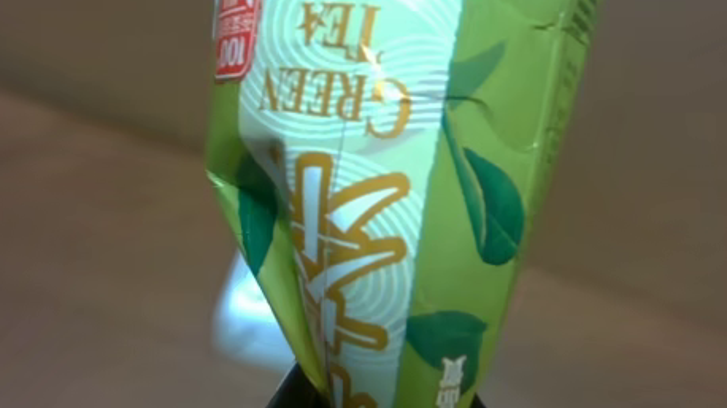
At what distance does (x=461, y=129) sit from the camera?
0.062 meters

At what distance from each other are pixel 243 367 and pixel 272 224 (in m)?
0.345

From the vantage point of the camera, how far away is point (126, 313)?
1.312 feet

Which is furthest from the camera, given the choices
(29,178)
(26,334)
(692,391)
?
(29,178)

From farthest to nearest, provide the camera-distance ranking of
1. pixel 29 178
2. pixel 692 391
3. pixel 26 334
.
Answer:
1. pixel 29 178
2. pixel 692 391
3. pixel 26 334

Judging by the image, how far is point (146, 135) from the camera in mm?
492

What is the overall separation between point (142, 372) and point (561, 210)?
1.124 ft

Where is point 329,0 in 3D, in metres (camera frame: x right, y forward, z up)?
(-0.004, 0.061, 0.024)

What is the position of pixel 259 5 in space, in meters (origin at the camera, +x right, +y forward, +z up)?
(-0.013, 0.065, 0.025)

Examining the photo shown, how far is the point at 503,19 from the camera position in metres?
0.061

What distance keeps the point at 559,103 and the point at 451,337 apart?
0.034 meters

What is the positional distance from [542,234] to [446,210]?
406 mm

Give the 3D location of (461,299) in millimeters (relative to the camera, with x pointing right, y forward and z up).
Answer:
(12, 65, -12)

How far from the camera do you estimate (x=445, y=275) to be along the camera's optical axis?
2.52 inches

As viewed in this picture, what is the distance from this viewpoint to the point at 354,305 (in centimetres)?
6.5

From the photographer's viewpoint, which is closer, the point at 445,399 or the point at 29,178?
the point at 445,399

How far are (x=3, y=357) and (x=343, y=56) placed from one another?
417 millimetres

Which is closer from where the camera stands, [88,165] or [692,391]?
[692,391]

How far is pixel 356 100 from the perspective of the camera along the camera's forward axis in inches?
2.41

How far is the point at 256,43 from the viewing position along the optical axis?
0.066m

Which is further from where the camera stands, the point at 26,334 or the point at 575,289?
the point at 575,289

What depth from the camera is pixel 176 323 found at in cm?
40.1

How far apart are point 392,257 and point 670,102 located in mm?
322
